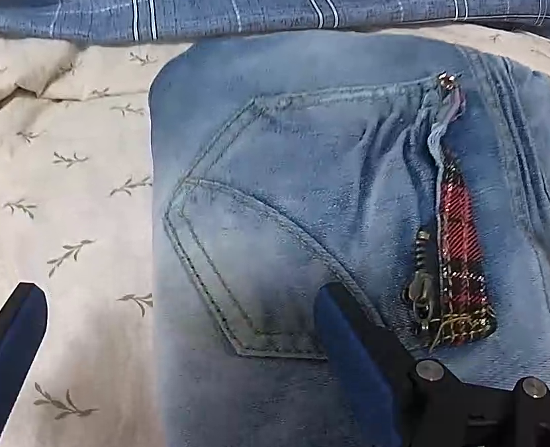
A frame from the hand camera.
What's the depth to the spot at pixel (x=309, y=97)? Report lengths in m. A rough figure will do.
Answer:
About 0.17m.
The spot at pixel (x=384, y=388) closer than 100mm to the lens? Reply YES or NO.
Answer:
YES.
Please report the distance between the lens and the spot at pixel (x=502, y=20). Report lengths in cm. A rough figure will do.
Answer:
About 37cm.
